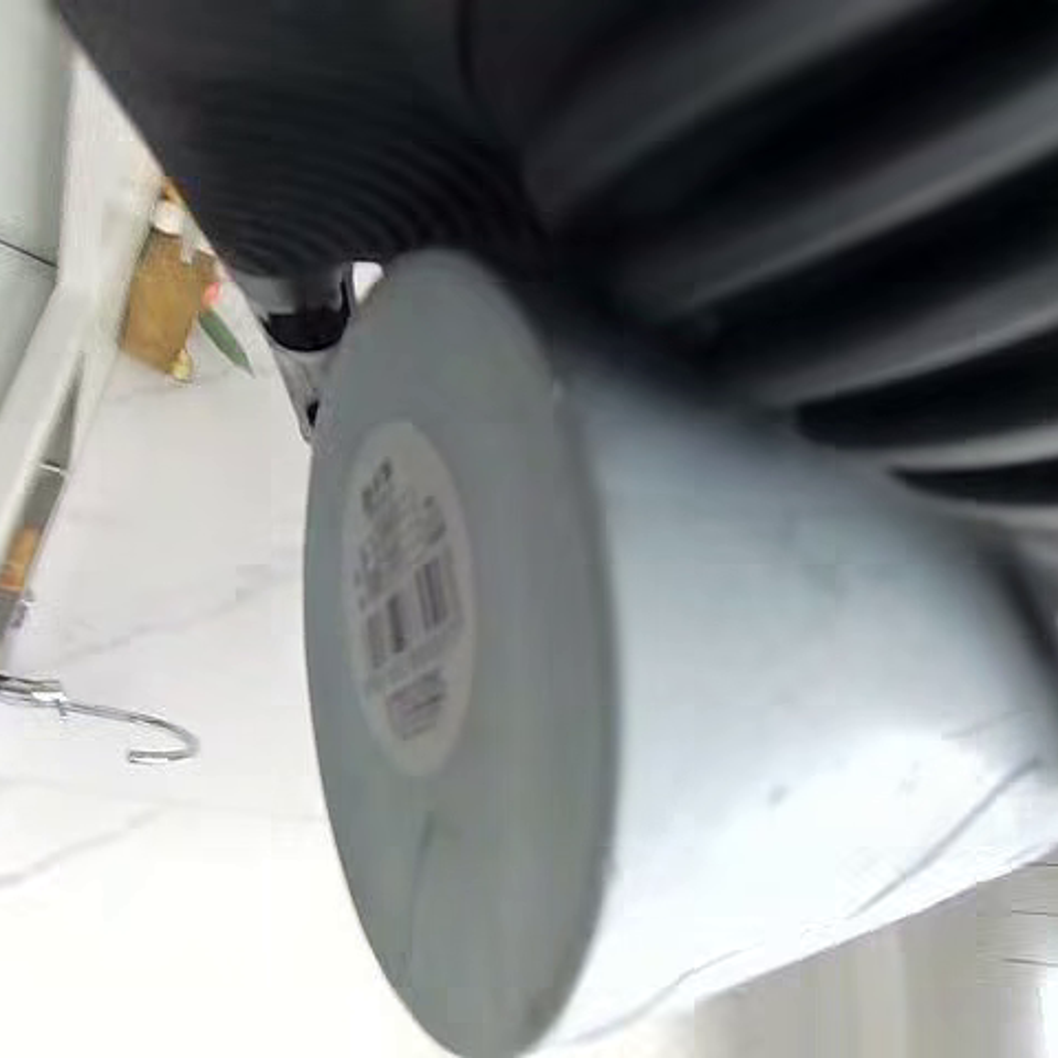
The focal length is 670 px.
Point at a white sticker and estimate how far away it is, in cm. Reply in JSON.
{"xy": [408, 578], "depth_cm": 7.7}
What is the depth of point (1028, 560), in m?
0.064
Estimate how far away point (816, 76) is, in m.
0.046
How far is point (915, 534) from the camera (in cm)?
6.5
